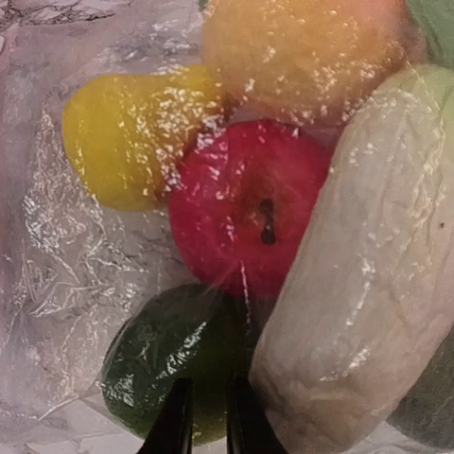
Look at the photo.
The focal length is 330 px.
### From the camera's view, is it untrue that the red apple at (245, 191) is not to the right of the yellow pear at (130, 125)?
yes

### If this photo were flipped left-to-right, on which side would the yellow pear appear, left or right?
right

